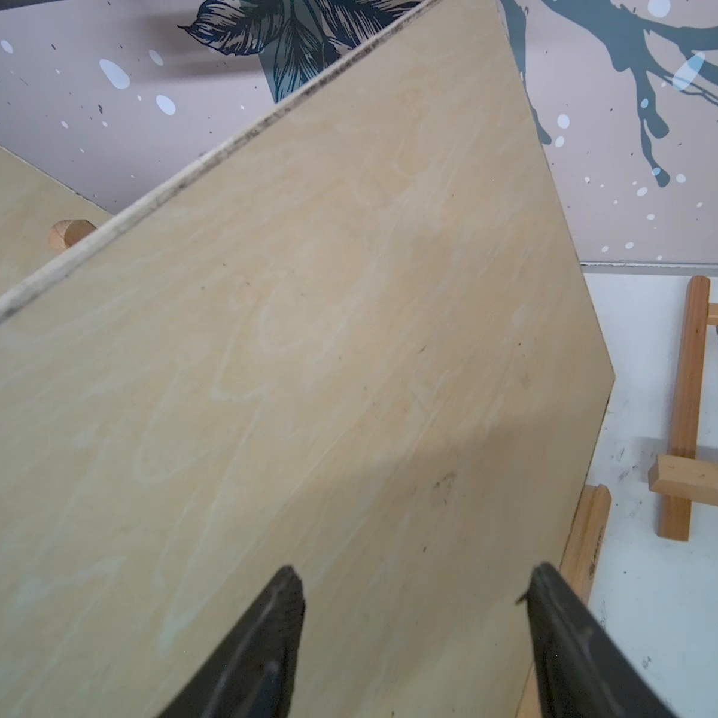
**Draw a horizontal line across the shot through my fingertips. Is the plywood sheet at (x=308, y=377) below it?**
No.

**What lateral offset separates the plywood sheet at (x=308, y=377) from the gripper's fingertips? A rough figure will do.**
Roughly 4 cm left for the plywood sheet at (x=308, y=377).

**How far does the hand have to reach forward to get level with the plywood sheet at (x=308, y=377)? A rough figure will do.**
Around 5 cm to go.

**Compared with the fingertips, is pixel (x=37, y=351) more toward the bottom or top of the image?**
Pixel (x=37, y=351) is closer to the top edge than the fingertips.

